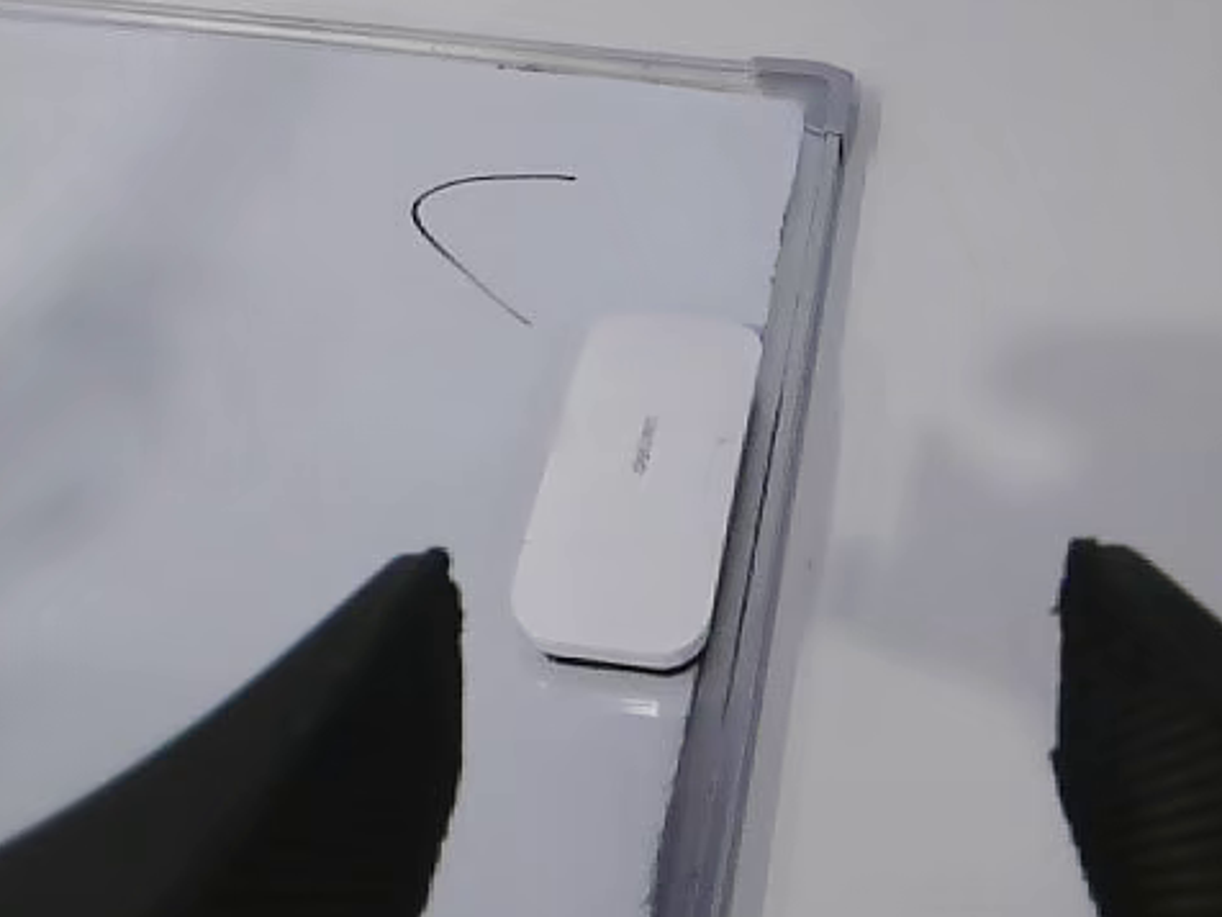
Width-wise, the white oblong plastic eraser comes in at 6.0 centimeters.
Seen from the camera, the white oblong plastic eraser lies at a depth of 38.8 centimeters.
